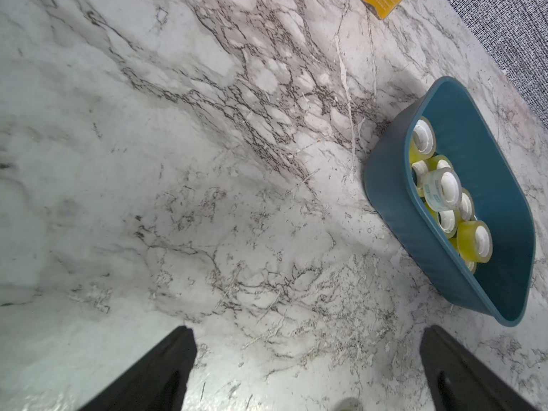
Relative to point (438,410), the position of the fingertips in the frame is higher.
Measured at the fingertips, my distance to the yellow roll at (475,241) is 27.3 centimetres.
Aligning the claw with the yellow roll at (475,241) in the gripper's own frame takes 20.1 centimetres to the right and 7.7 centimetres down.
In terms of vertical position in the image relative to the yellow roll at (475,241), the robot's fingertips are further down.
